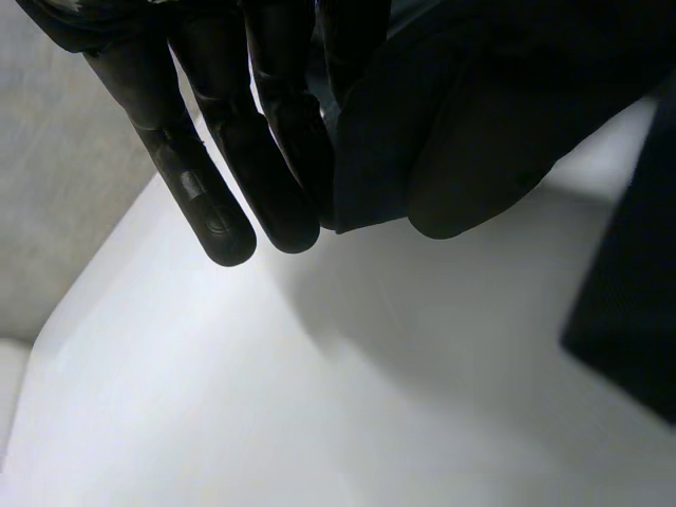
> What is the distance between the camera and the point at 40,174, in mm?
478 mm
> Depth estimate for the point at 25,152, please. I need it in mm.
464 mm
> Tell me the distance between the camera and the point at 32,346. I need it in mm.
528 mm
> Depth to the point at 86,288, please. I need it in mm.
483 mm
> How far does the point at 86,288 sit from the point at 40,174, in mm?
143 mm
